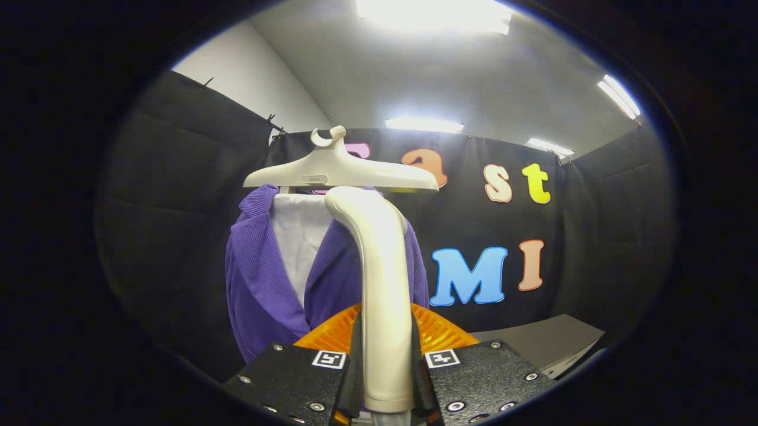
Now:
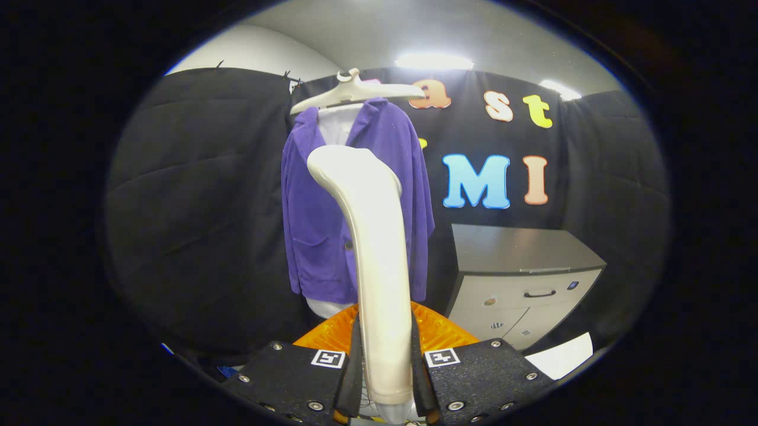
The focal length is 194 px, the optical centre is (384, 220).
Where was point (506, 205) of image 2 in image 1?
[500, 298]
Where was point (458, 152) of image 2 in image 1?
[451, 247]
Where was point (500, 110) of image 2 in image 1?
[499, 189]
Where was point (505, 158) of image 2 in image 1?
[502, 249]
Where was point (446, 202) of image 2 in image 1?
[434, 301]
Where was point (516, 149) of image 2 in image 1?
[513, 234]
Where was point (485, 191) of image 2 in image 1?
[478, 287]
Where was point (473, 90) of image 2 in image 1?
[472, 163]
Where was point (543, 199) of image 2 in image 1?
[538, 283]
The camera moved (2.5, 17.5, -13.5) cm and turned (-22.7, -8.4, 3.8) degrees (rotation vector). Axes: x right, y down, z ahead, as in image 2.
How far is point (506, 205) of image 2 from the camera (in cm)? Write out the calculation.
In image 1: (500, 298)
Lens distortion: too large to triangulate
Estimated depth ~ 84.9 cm
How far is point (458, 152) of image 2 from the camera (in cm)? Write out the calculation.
In image 1: (451, 247)
Lens distortion: too large to triangulate
Estimated depth ~ 85.2 cm
